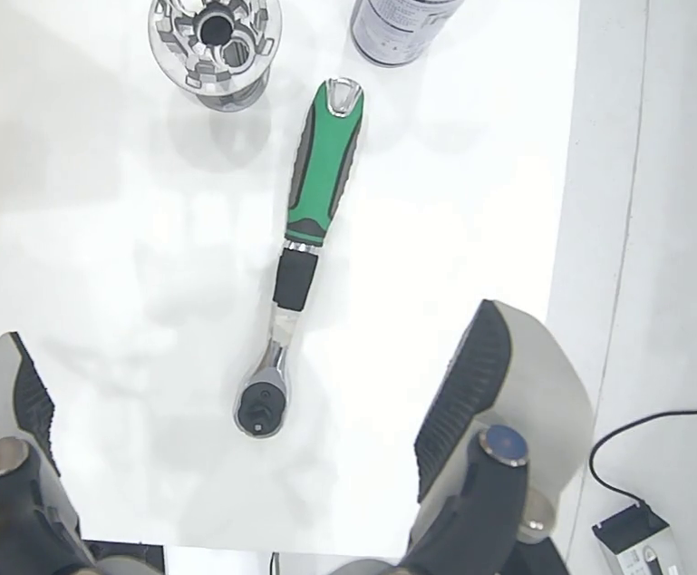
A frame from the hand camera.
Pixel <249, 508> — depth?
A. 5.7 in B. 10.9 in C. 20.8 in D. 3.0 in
B
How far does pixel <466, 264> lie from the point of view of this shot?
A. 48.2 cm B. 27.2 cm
B
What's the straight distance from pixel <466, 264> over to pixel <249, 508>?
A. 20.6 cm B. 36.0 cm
A
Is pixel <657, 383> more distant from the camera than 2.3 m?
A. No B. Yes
A
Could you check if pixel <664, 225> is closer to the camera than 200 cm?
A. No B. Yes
B
